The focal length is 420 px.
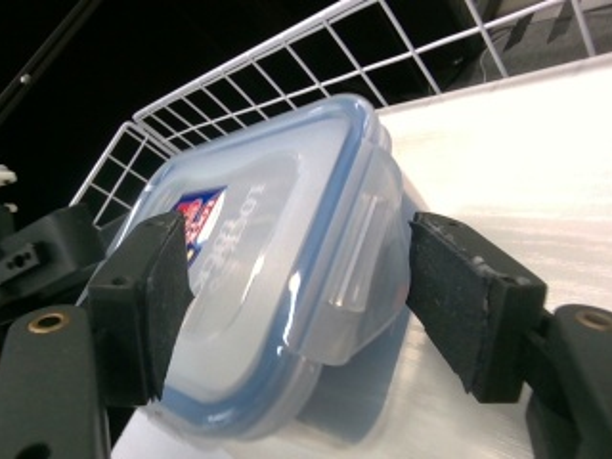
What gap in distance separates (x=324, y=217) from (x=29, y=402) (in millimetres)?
69

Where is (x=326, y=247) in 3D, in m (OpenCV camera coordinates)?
(0.004, 0.004, 0.097)

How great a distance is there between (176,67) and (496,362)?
1.168 m

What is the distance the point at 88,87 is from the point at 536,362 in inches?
44.38

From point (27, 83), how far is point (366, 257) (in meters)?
1.078

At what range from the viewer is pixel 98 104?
39.05 inches

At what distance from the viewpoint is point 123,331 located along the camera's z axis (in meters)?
0.068

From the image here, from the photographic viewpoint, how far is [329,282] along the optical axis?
9.6cm

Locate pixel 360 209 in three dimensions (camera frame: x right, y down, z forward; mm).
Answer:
(13, -5, 103)

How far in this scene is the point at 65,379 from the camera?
5.3 centimetres

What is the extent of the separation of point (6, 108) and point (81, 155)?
0.599 feet

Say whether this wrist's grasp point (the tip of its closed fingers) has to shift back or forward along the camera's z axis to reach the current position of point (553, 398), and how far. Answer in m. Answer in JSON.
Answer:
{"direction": "back", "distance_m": 0.047}

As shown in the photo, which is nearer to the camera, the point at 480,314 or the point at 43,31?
the point at 480,314

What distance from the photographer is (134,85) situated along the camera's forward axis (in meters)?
1.032

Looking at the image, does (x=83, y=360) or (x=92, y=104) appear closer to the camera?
(x=83, y=360)

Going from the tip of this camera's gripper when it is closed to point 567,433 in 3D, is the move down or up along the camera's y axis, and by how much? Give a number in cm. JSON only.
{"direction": "down", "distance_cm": 2.3}

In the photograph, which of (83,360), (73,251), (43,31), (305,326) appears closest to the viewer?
(83,360)

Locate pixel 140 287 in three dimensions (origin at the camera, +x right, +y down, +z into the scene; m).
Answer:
(-0.027, 0.010, 0.067)

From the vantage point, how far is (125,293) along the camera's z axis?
0.216 ft

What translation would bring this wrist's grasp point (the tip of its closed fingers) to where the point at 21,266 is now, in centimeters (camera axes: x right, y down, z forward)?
(-10.3, 0.7, 3.0)

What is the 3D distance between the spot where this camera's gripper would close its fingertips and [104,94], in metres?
1.072

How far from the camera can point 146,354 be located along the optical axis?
7.0 cm

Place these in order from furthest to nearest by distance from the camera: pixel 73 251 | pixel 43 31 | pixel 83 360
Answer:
pixel 43 31 > pixel 73 251 > pixel 83 360

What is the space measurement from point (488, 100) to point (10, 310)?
22.0 centimetres

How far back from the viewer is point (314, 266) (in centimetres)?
9.6

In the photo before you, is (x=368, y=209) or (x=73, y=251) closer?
(x=368, y=209)

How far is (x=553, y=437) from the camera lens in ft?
0.211
